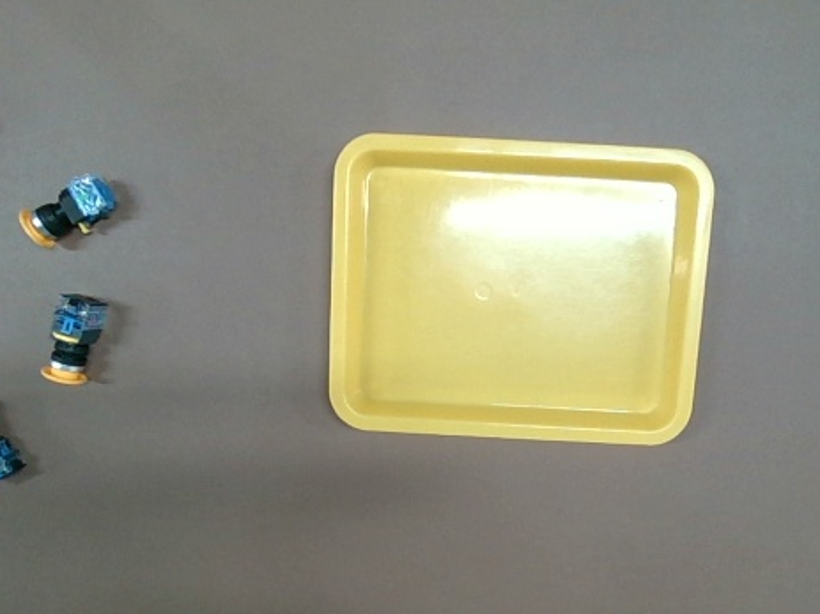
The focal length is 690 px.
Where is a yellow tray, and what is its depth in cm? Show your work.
Position in the image: (518, 282)
Endpoints: (333, 280), (701, 298)
Size in pixels = √((701 − 333)² + (298 − 280)²) = 368 px
True size ≈ 33.1 cm
Distance = focal length × true size ÷ size in pixels = 690 × 33.1 ÷ 368 = 62.1 cm
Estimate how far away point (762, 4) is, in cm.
59.7
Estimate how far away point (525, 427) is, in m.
0.63
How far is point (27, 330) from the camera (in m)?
0.66
